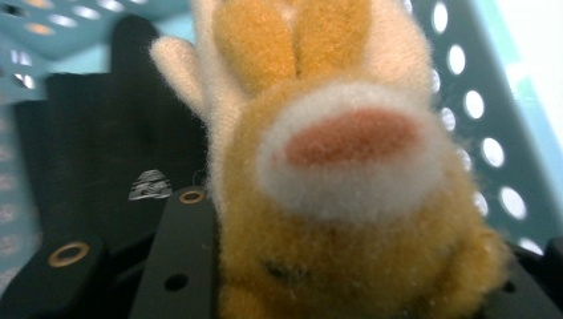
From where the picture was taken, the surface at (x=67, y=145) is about 134mm away.
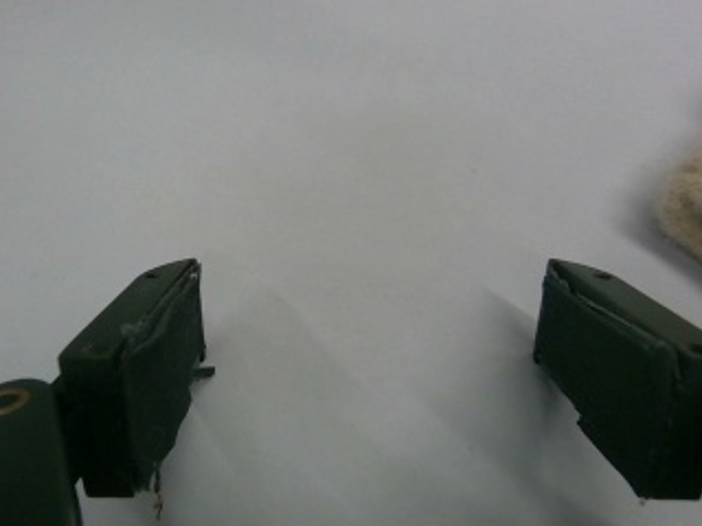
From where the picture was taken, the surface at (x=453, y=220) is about 129mm away.
